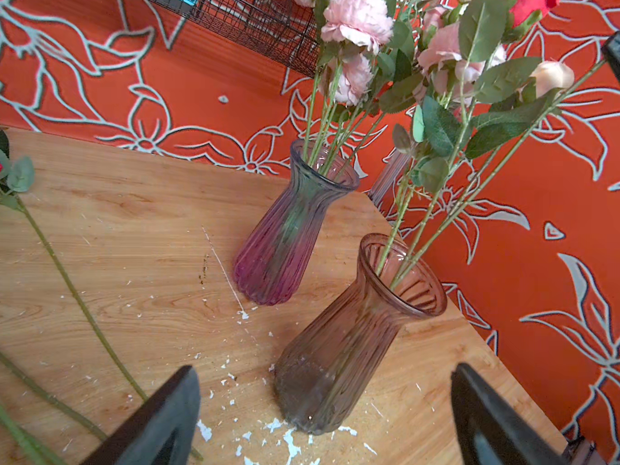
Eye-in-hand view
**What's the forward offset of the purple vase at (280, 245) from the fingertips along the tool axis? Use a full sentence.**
The remaining forward travel before the fingers are even with the purple vase at (280, 245) is 29.1 cm.

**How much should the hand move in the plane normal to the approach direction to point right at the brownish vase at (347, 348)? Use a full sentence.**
In the gripper's own frame, pointing the fingers straight at the brownish vase at (347, 348) calls for a shift of 2.7 cm right and 17.0 cm down.

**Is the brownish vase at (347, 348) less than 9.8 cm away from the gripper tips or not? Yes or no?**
No.

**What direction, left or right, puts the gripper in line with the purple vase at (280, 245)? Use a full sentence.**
With the gripper as reference, the purple vase at (280, 245) sits to the left.

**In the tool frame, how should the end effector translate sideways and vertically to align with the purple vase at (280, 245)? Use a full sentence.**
The alignment correction needed for the purple vase at (280, 245) in the end effector's frame is 5.5 cm left and 14.5 cm down.

